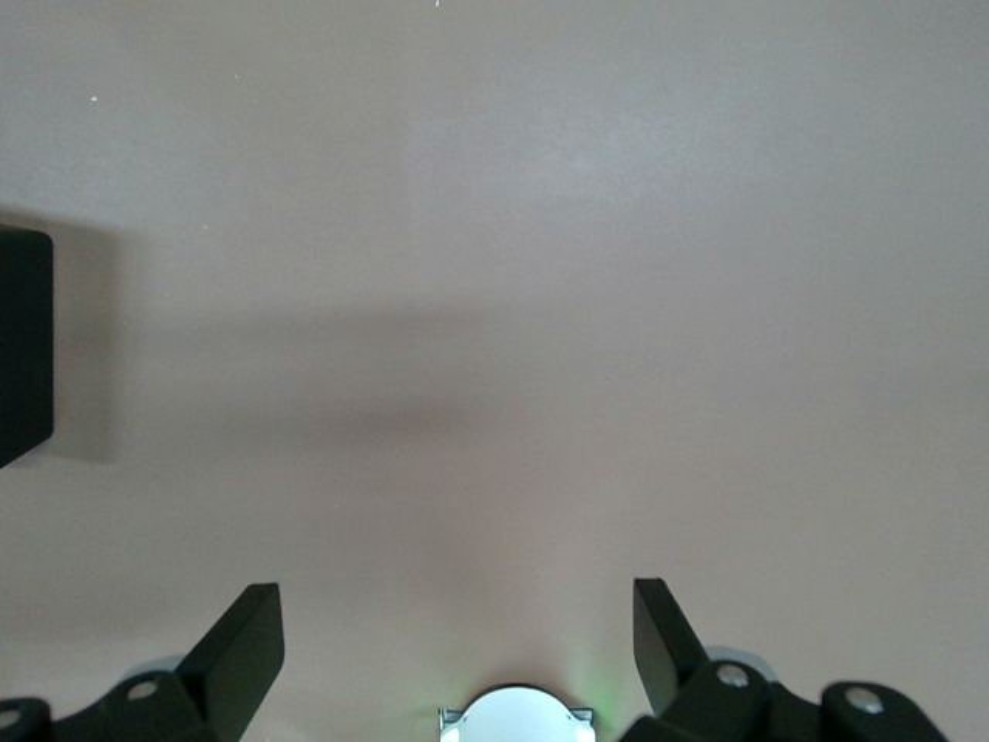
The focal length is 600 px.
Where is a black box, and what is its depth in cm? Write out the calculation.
Position in the image: (25, 251)
Opposite edges: (27, 231), (27, 450)
Apparent size = 450 - 231 = 219 px
Physical size ≈ 21.8 cm
Depth = focal length · physical size / apparent size = 600 · 21.8 / 219 = 59.7 cm
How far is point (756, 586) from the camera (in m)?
0.682
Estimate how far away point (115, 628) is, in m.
0.714
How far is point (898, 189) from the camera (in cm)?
57.1
